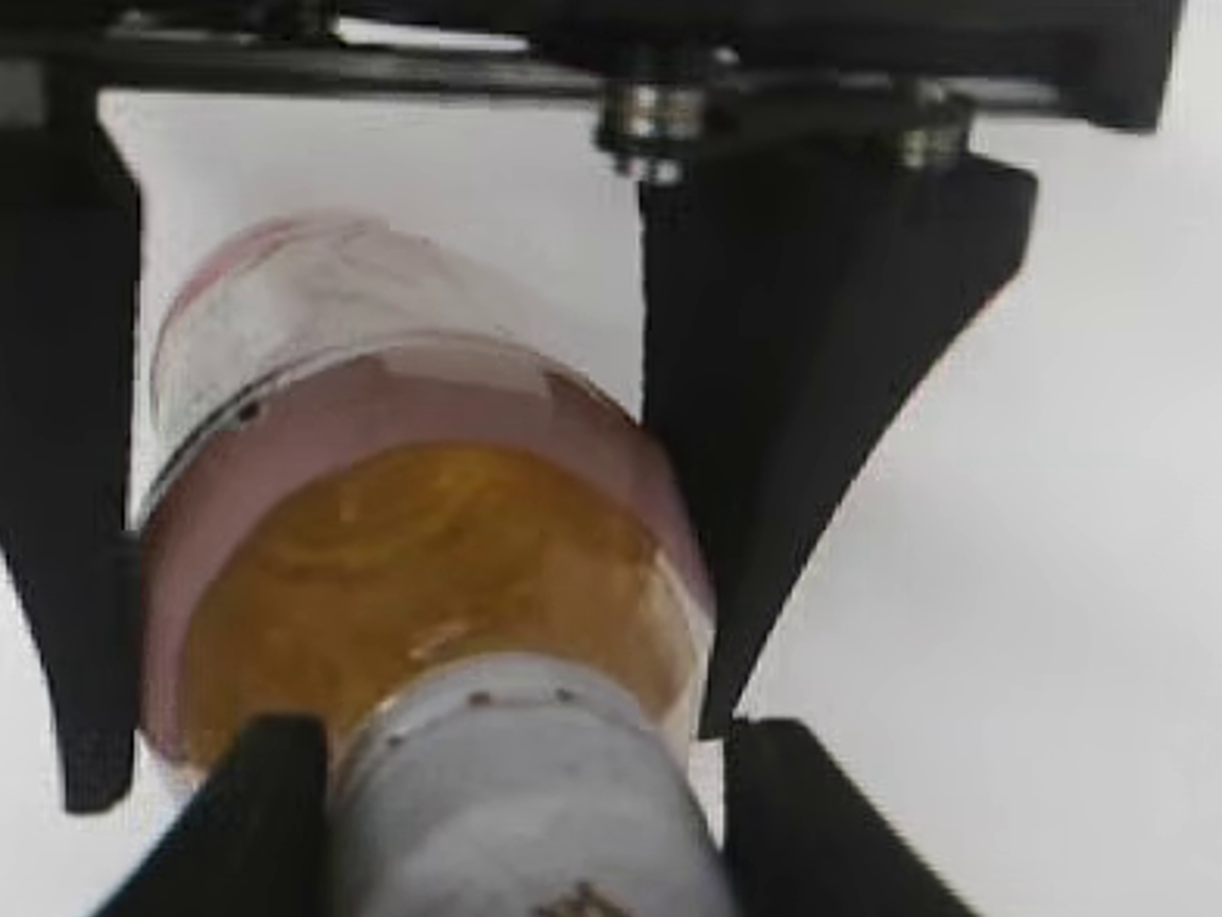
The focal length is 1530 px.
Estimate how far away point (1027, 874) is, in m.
0.383
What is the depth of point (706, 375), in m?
0.174
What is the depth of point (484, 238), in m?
0.316
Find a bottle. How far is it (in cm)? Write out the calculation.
Pixel: (419, 541)
Endpoints: (145, 706), (701, 659)
Size in pixels = √((701 - 145)² + (706 - 659)²) = 558 px
True size ≈ 5.5 cm
Distance from the camera = focal length × true size / size in pixels = 1530 × 5.5 / 558 = 15.1 cm
